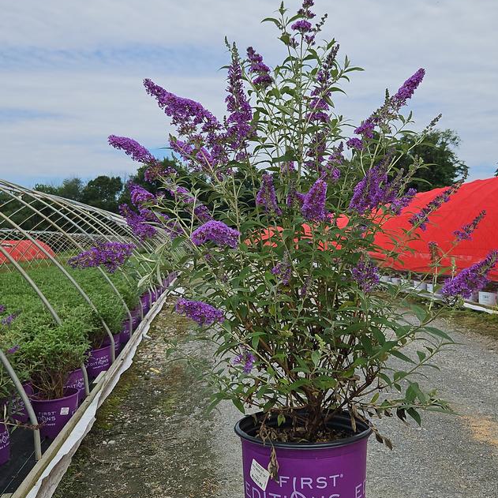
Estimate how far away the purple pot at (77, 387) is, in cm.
554.7
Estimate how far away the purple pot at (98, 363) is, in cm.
697.3
